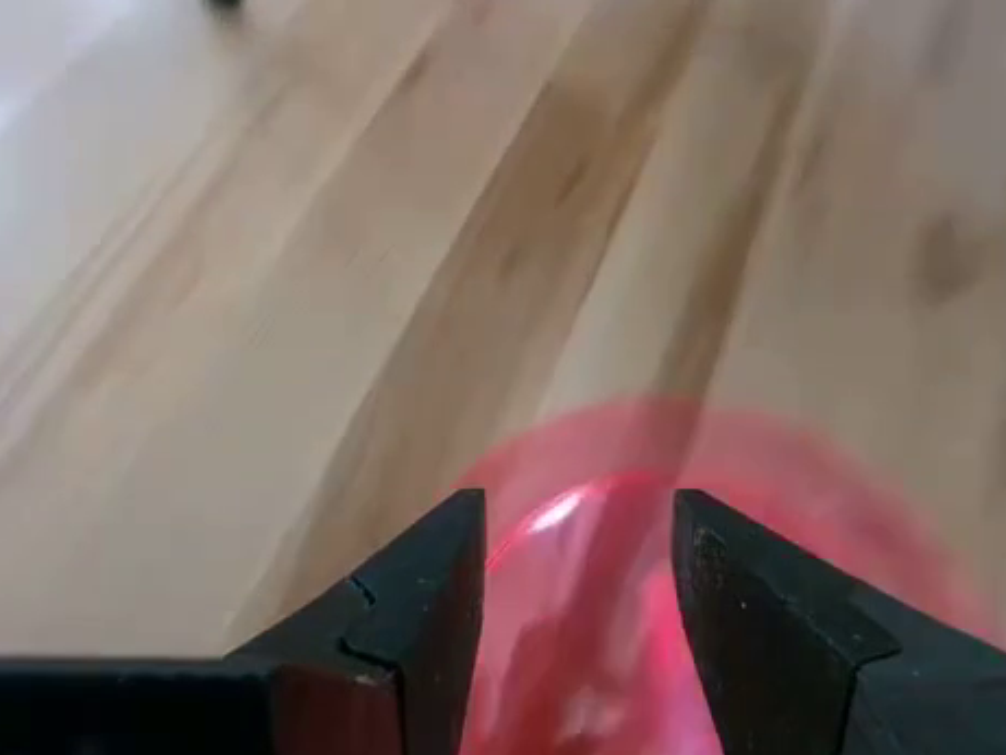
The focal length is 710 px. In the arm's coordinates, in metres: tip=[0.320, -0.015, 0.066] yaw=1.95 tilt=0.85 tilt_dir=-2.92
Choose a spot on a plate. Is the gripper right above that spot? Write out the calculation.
Plate: at (572, 492)
Spot straight below the gripper: (508, 620)
Offset right in the image ≈ 0.019 m
Offset up in the image ≈ 0.037 m
Image right, in the arm's axes = (cos(yaw), sin(yaw)) = (cos(1.95), sin(1.95)) = (-0.370, 0.929)
Image up, in the arm's axes = (-sin(yaw), cos(yaw)) = (-0.929, -0.370)
Move = offset right * image right + offset up * image up = 0.019 * (-0.370, 0.929) + 0.037 * (-0.929, -0.370) = (-0.041, 0.004) m
Goal = tip + move = (0.320, -0.015) + (-0.041, 0.004) = (0.279, -0.011) m
Length of the move = sqrt((-0.041)^2 + 0.004^2) = 0.041 m
Lined up (within 0.02 m)? 0.041 >= 0.02, so no
